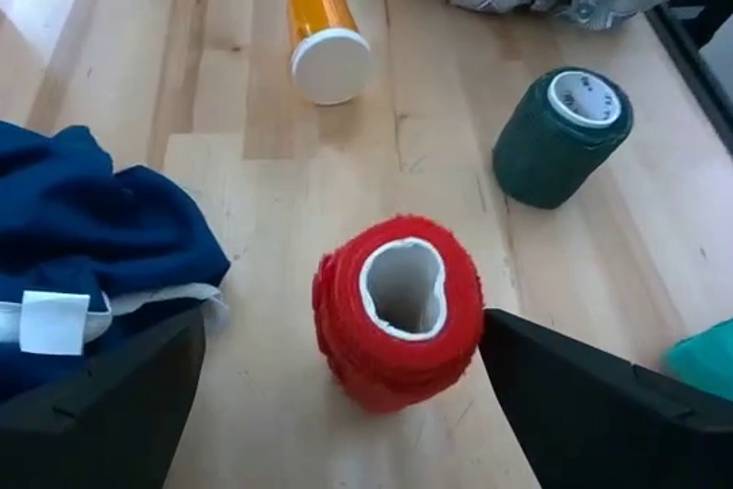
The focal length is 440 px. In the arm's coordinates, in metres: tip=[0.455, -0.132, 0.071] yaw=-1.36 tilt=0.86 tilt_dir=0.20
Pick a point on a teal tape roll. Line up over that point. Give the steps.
Teal tape roll: pixel (568, 128)
Spot straight below the gripper: (345, 325)
Error right in the image ≈ 0.103 m
Error up in the image ≈ 0.101 m
Image right, in the arm's axes = (cos(yaw), sin(yaw)) = (cos(-1.36), sin(-1.36)) = (0.209, -0.978)
Image up, in the arm's axes = (-sin(yaw), cos(yaw)) = (0.978, 0.209)
Move = error right · image right + error up · image up = 0.103 · (0.209, -0.978) + 0.101 · (0.978, 0.209) = (0.120, -0.080) m
Target = tip + move = (0.455, -0.132) + (0.120, -0.080) = (0.575, -0.212) m
Distance to move = √(0.120² + (-0.080)²) = 0.144 m
Lined up before the move (within 0.02 m)? 0.144 ≥ 0.02, so no
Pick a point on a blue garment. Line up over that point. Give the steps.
Blue garment: pixel (7, 216)
Spot straight below the gripper: (345, 325)
Error right in the image ≈ -0.097 m
Error up in the image ≈ 0.033 m
Image right, in the arm's axes = (cos(yaw), sin(yaw)) = (cos(-1.36), sin(-1.36)) = (0.209, -0.978)
Image up, in the arm's axes = (-sin(yaw), cos(yaw)) = (0.978, 0.209)
Move = error right · image right + error up · image up = -0.097 · (0.209, -0.978) + 0.033 · (0.978, 0.209) = (0.012, 0.102) m
Target = tip + move = (0.455, -0.132) + (0.012, 0.102) = (0.467, -0.030) m
Distance to move = √(0.012² + 0.102²) = 0.103 m
Lined up before the move (within 0.02 m)? 0.103 ≥ 0.02, so no
